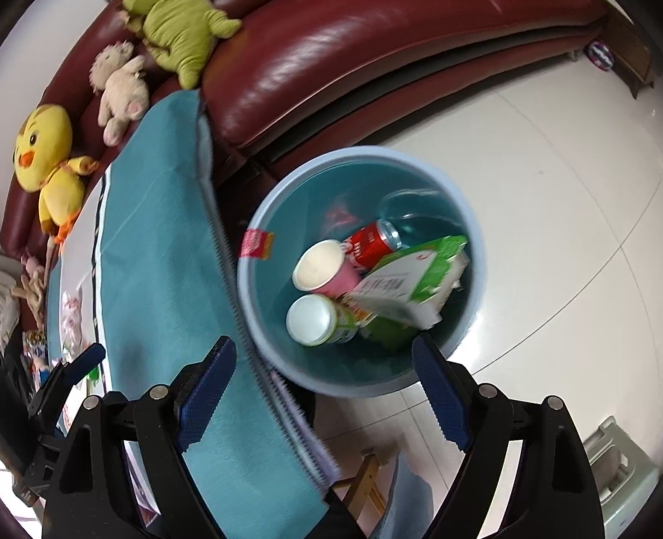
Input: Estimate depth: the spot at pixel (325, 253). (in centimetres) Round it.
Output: 32 centimetres
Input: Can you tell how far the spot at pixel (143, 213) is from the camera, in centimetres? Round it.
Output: 26 centimetres
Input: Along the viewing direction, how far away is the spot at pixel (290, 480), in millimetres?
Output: 165 millimetres
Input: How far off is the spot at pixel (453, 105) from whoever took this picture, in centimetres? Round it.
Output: 66 centimetres
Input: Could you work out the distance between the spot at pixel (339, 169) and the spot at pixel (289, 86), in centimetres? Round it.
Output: 26 centimetres
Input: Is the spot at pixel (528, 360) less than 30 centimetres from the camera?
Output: no
